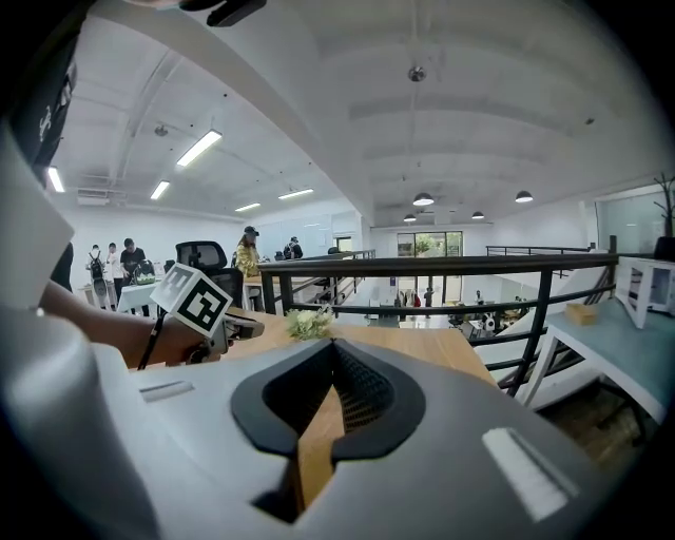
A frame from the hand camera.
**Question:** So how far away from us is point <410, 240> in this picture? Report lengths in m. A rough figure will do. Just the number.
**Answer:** 6.5

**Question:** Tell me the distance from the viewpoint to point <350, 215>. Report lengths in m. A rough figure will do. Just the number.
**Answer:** 5.5

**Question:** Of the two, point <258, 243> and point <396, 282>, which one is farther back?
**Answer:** point <396, 282>

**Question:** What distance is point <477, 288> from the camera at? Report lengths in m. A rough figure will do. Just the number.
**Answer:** 6.0

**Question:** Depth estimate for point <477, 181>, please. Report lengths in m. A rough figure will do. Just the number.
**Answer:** 4.2

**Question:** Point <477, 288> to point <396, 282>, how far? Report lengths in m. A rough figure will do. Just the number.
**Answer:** 4.0

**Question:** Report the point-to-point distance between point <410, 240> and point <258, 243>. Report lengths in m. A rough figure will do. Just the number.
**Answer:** 6.3

